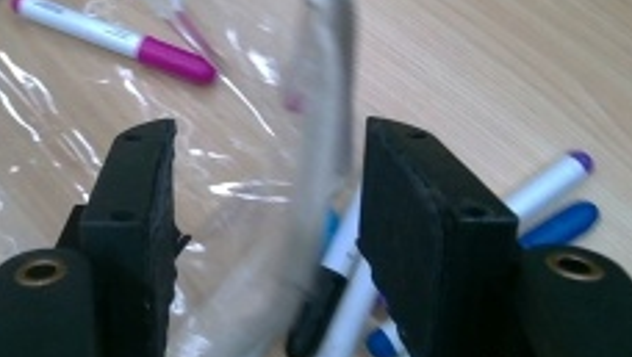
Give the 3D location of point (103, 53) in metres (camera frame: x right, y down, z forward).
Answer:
(-0.127, -0.075, 0.343)

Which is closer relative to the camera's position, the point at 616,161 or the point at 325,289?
the point at 325,289

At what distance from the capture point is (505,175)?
0.346 metres

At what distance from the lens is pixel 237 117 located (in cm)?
34.0

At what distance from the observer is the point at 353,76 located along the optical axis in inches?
14.02

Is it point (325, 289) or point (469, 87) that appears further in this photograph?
point (469, 87)

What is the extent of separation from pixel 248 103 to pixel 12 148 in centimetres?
13.7

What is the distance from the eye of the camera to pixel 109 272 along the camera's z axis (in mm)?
71

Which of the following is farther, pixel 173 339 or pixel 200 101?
pixel 200 101

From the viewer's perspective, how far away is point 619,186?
35.0 cm

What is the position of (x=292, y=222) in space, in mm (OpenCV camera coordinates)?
(-13, 23, 322)

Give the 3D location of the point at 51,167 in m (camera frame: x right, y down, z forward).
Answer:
(-0.148, -0.005, 0.320)

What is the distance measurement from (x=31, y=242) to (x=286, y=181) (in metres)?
0.141

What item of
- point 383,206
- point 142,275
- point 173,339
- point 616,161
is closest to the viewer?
point 142,275

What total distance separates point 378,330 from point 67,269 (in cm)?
25.0

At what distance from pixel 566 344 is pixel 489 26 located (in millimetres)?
338

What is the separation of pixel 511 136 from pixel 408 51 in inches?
2.93

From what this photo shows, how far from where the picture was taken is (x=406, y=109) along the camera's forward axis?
353 millimetres

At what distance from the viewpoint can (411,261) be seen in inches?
3.36

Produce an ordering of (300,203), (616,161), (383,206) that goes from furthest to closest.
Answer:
1. (616,161)
2. (300,203)
3. (383,206)

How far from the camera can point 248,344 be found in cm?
29.6

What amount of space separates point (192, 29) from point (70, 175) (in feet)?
0.376

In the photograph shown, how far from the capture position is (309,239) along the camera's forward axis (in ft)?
1.000
